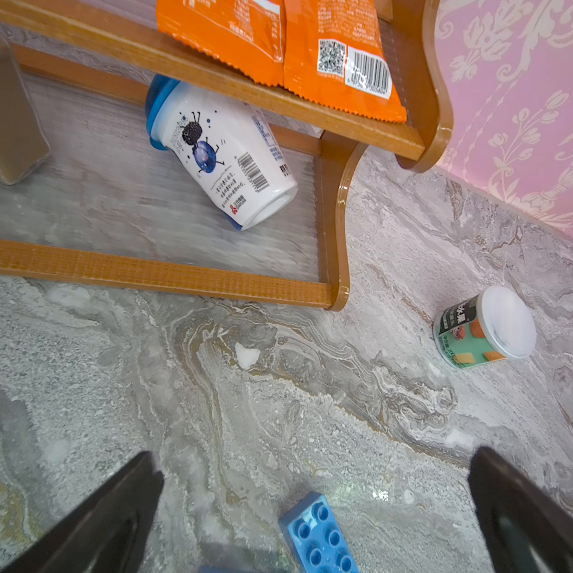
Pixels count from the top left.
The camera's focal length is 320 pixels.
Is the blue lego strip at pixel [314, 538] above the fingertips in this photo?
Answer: no
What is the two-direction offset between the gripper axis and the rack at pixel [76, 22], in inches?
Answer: 3.7 left / 4.6 up
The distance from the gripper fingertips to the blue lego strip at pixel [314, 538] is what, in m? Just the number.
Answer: 0.161
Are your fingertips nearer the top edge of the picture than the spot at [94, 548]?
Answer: yes
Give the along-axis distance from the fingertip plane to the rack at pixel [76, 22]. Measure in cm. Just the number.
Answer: 9.3
